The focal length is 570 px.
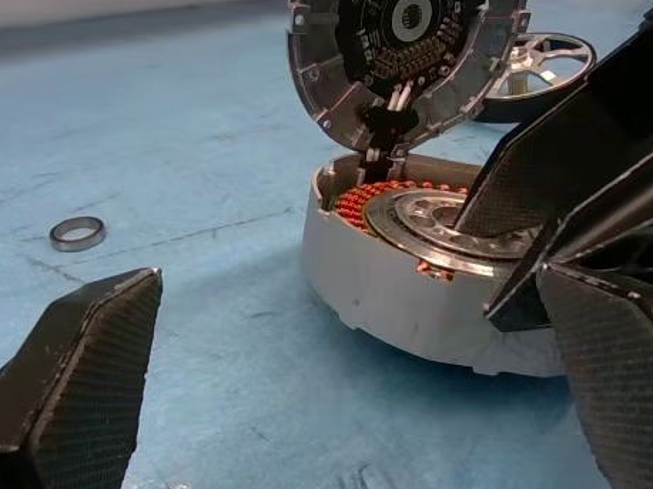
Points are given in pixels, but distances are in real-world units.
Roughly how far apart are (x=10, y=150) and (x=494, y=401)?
27.4cm

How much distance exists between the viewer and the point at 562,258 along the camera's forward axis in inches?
4.06

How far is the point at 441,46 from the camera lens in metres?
0.18

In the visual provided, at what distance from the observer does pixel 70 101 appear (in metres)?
0.35

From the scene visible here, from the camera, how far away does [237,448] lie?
0.462 ft

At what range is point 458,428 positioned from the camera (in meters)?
0.14

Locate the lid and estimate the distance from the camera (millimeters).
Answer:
(408, 13), 175 millimeters

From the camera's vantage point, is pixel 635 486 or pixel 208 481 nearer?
pixel 635 486

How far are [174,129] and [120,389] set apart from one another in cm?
25.4

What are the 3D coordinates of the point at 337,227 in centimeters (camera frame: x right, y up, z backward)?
(0.3, 0.5, -15.6)

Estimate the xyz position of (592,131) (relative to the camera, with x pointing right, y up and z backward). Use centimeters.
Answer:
(7.1, 3.0, -15.1)

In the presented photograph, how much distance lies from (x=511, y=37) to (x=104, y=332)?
6.09 inches

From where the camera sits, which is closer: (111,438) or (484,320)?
(111,438)

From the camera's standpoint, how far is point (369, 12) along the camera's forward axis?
17.1 centimetres

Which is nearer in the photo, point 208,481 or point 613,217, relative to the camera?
point 613,217

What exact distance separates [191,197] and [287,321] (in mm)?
95

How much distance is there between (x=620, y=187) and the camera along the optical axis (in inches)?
4.10

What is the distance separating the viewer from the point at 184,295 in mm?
190
